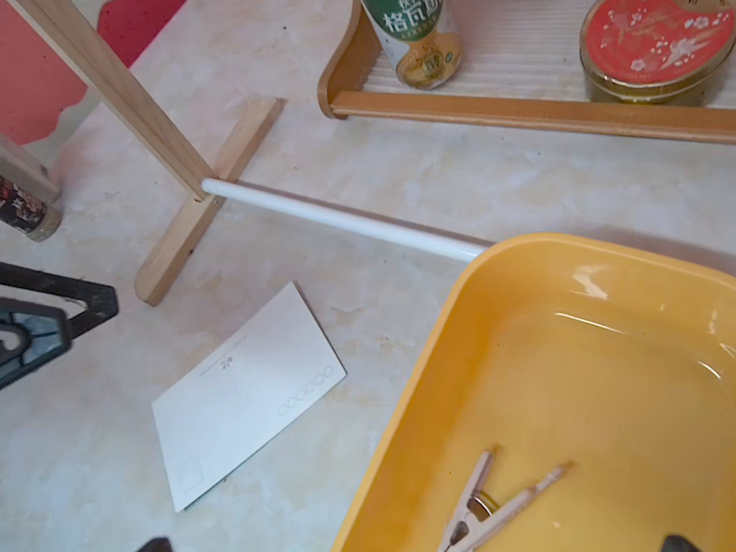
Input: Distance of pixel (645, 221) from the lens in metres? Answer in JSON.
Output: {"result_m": 0.309}
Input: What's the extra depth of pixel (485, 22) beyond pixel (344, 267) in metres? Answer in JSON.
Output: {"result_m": 0.064}
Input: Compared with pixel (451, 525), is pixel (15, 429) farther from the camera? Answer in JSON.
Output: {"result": true}
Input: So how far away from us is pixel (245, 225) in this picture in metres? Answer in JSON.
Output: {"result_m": 0.461}
